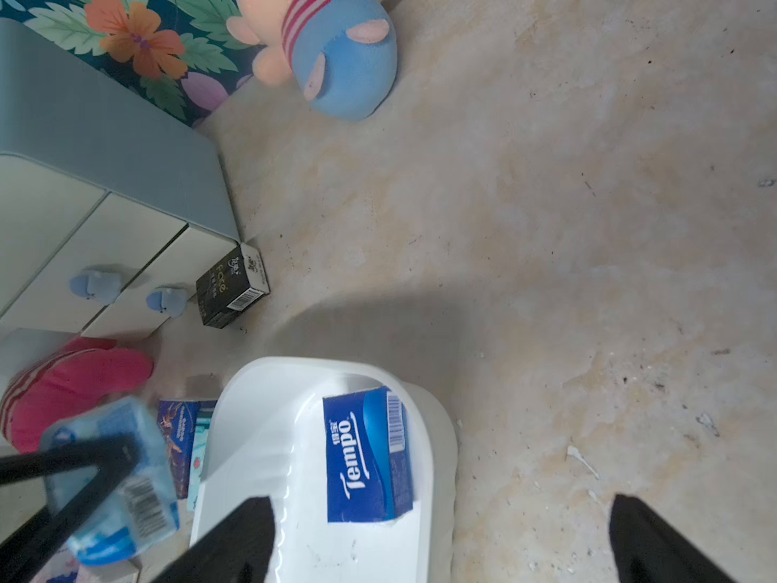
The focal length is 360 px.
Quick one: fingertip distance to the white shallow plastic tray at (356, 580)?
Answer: around 197 mm
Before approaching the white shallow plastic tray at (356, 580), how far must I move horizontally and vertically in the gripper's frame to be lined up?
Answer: 49 mm to the left; 173 mm down
